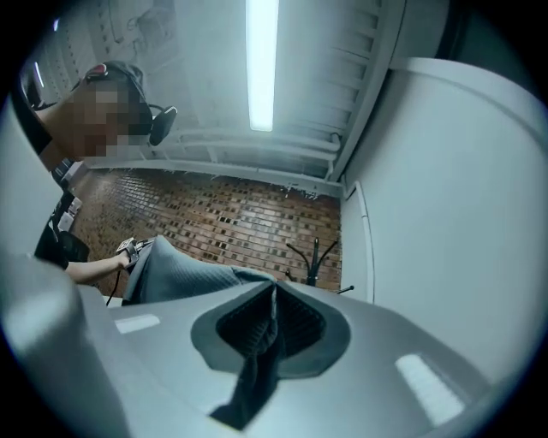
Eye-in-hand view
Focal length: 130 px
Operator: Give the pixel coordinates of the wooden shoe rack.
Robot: I'd need a view that shows the wooden shoe rack, and this one doesn't.
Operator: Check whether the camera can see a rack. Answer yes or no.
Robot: Yes
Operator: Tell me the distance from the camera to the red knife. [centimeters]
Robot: I don't see a red knife.
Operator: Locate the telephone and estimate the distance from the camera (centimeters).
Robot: I don't see any telephone in this image.
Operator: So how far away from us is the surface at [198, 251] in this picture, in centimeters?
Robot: I'd estimate 102.2 cm.
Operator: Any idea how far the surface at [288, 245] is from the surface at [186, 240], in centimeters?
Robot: Roughly 97.1 cm in a straight line.
